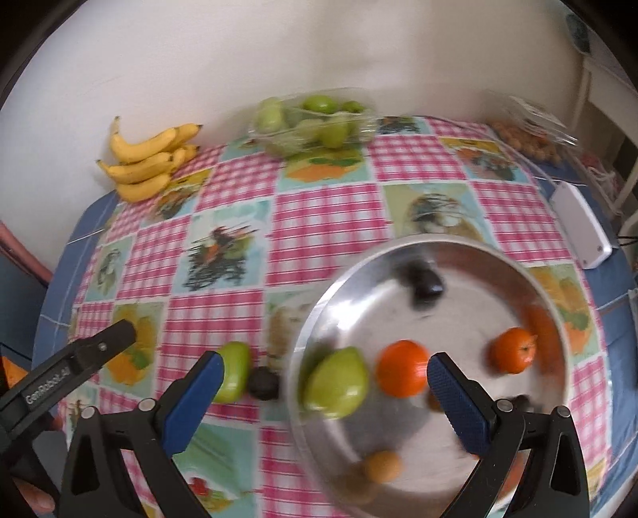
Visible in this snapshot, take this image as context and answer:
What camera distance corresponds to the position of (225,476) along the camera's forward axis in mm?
145

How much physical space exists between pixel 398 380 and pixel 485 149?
1.218 ft

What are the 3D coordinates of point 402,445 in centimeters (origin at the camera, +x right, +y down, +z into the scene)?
(5.8, 12.1, 14.4)

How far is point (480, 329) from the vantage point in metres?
0.17

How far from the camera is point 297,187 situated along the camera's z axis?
28.0 cm

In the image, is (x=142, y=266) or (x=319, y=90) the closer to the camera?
(x=142, y=266)

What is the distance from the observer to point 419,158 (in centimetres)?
28.0

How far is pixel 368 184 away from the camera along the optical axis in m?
0.27

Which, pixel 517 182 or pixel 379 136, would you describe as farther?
pixel 379 136

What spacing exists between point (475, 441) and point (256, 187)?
325mm

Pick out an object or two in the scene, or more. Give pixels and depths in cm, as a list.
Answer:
- loose green fruit (233, 370): 16.5 cm
- dark fruit (262, 383): 16.6 cm
- steel tray (434, 255): 19.0 cm

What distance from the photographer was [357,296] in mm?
193

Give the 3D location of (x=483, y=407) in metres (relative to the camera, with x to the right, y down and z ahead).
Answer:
(0.056, 0.044, 0.064)

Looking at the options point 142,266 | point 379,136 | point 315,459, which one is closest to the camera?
point 315,459

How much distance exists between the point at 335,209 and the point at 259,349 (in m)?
0.16

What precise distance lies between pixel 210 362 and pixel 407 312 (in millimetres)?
153

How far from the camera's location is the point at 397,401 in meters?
0.16

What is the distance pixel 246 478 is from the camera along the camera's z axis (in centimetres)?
14.4
